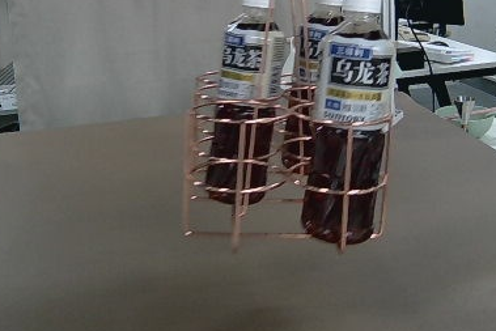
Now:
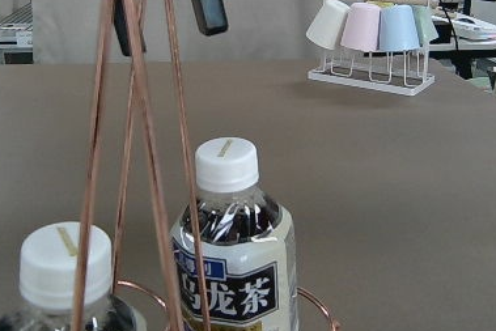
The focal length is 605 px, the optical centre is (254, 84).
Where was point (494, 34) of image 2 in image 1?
[466, 55]
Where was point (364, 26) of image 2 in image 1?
hidden
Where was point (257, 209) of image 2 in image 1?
moved
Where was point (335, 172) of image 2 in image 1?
hidden
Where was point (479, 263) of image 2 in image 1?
[437, 308]
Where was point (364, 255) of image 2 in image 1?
[331, 310]
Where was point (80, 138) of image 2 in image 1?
[63, 208]
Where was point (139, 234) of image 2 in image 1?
[120, 307]
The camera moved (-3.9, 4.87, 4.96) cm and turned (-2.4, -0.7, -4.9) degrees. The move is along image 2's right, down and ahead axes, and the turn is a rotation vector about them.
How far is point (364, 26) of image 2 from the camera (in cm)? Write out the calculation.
Same point in image 1: hidden, so can't triangulate
Depth ≈ 114.2 cm
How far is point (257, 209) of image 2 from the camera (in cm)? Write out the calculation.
Same point in image 1: it moved, so can't triangulate
Depth ≈ 29.8 cm
